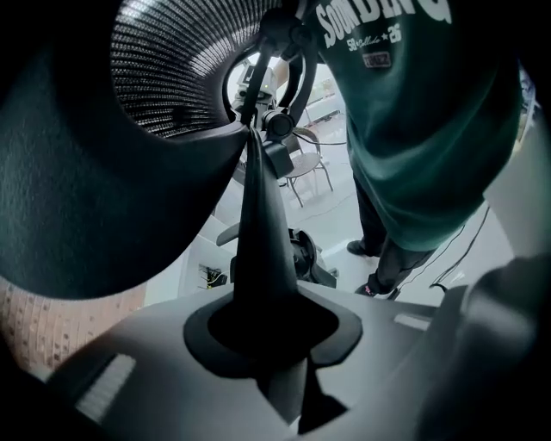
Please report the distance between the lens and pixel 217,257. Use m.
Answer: 1.364 metres
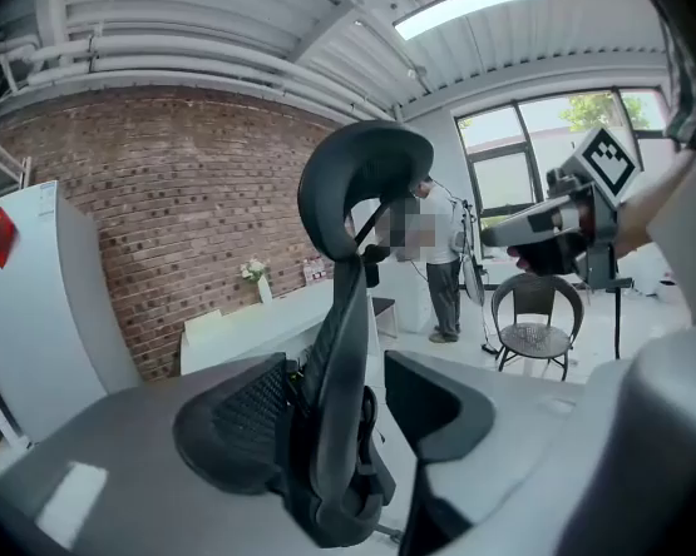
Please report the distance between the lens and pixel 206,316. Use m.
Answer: 1.063 metres
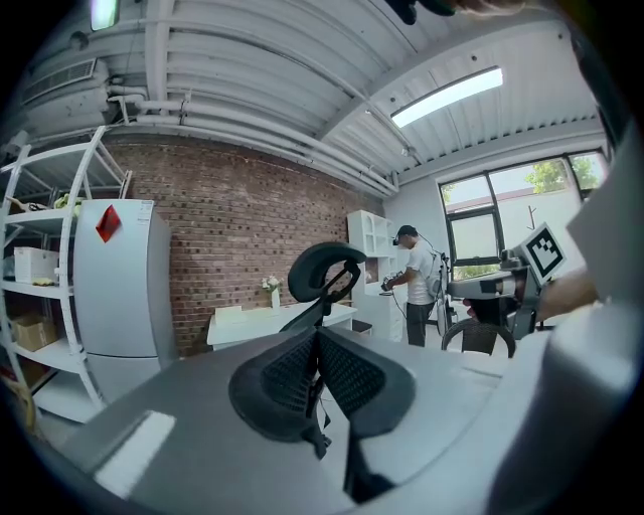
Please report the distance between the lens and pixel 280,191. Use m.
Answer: 1.707 metres
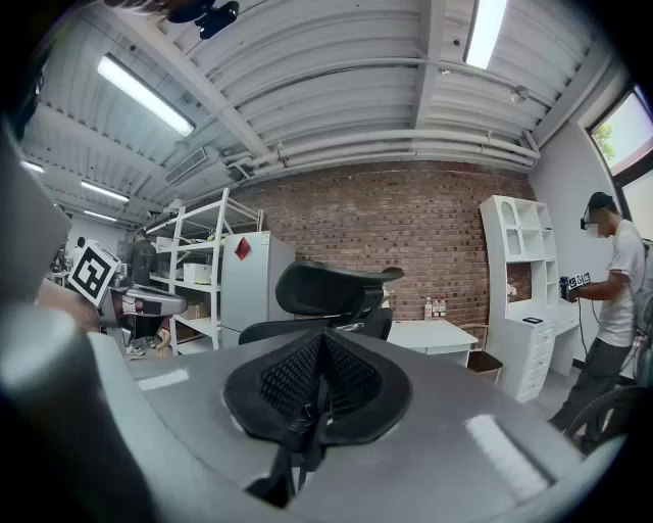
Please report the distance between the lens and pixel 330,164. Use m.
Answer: 1.831 metres
